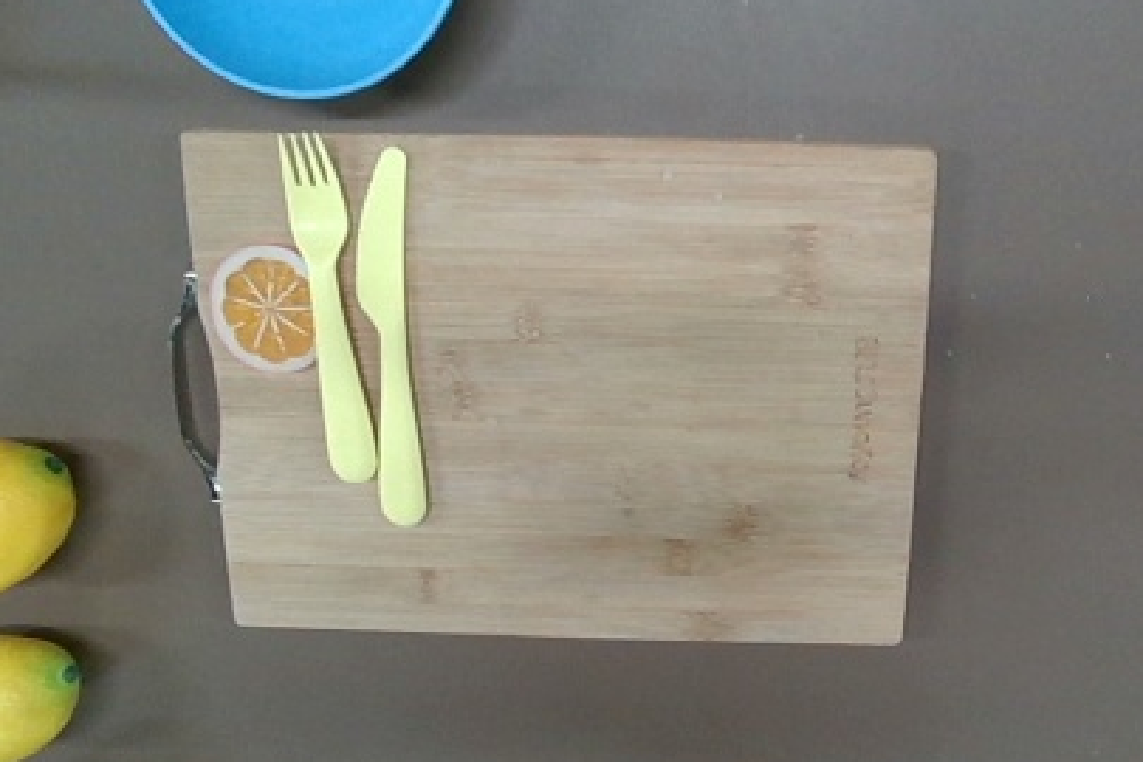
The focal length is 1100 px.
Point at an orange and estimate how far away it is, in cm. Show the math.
Position in the image: (261, 314)
Endpoints: (255, 246), (266, 370)
Apparent size = √((266 − 255)² + (370 − 246)²) = 124 px
Actual size ≈ 5.6 cm
Distance from the camera = focal length × actual size / apparent size = 1100 × 5.6 / 124 = 49.7 cm
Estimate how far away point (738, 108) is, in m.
0.479
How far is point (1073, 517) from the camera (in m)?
0.529
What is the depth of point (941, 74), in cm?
47.4
